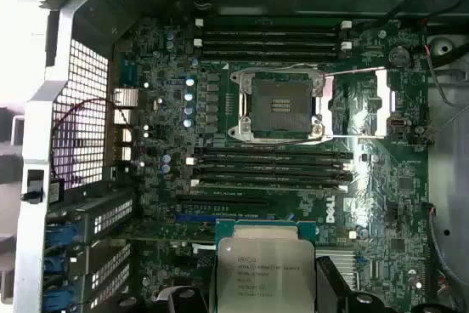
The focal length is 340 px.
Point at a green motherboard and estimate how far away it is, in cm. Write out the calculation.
Position in the image: (358, 183)
Endpoints: (128, 167), (427, 162)
Size in the image = √((427 − 128)² + (167 − 162)²) = 299 px
Actual size ≈ 28.8 cm
Depth = focal length × actual size / size in the image = 340 × 28.8 / 299 = 32.7 cm
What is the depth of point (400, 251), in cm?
31.3
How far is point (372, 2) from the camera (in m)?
0.297
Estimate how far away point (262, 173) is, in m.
0.326
